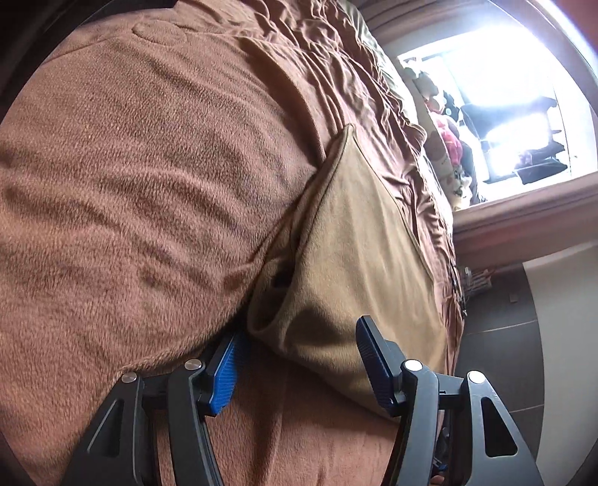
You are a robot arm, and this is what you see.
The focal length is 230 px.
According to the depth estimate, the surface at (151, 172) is eighty-eight millimetres from the camera.
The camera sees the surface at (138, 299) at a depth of seventy-eight millimetres.
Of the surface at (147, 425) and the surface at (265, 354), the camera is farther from the surface at (265, 354).
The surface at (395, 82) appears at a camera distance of six hundred sixty-six millimetres.
